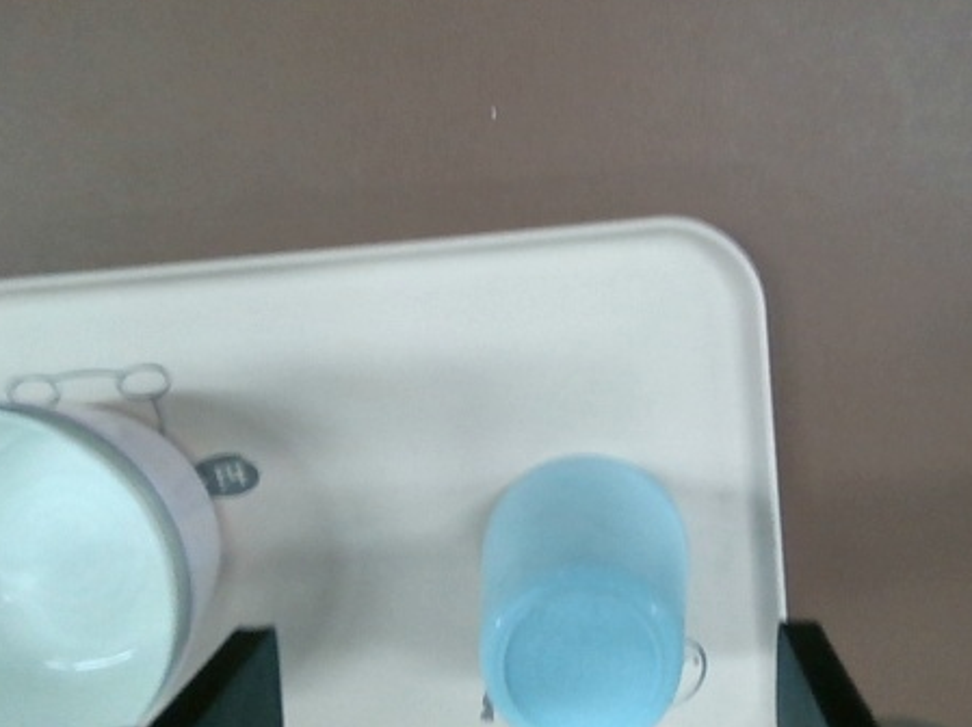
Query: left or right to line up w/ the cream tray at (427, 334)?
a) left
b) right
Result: a)
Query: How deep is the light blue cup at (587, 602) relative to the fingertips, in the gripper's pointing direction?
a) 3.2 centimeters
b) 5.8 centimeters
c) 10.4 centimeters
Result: b)
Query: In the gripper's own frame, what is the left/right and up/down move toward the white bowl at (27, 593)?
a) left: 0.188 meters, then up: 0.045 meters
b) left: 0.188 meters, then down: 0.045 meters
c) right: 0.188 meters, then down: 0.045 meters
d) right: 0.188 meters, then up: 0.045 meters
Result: b)
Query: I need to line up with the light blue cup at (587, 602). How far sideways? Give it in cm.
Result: Right: 1.1 centimeters.
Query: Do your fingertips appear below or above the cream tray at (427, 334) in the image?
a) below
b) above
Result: a)
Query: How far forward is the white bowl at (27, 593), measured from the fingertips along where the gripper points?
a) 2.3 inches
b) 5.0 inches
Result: b)
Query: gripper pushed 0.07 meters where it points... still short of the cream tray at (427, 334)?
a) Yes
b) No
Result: a)
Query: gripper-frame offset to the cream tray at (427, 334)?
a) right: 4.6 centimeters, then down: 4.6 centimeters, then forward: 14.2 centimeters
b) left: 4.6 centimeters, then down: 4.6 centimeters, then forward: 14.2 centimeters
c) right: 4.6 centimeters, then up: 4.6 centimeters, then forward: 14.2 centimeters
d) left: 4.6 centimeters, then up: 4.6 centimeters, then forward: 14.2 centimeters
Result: d)
